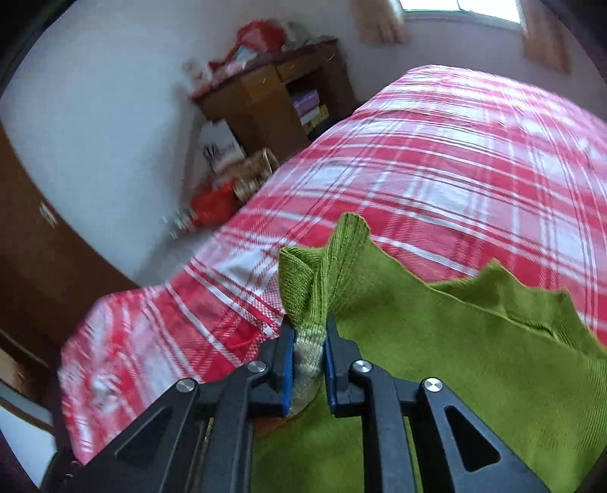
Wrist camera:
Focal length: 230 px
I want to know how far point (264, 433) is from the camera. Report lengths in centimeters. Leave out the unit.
12.4
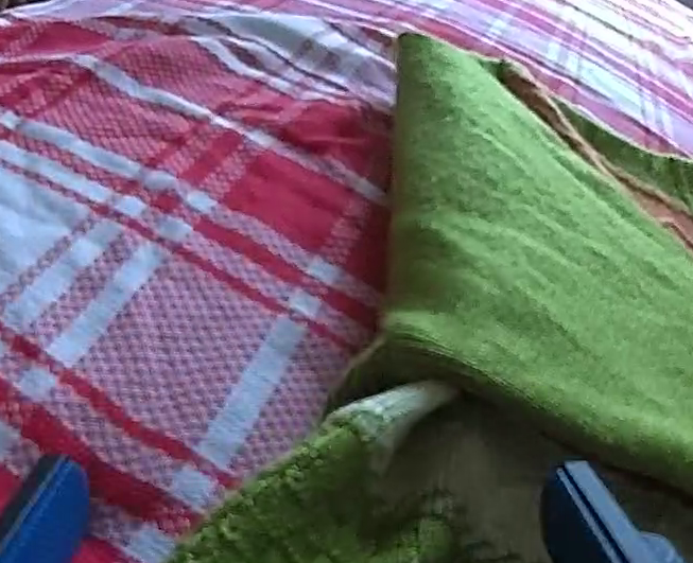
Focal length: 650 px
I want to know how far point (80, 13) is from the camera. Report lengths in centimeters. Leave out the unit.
27.1
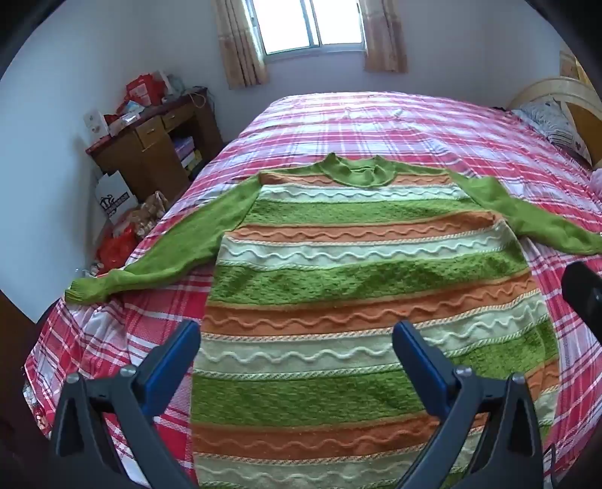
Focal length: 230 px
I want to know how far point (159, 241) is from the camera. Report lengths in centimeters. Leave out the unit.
33.7
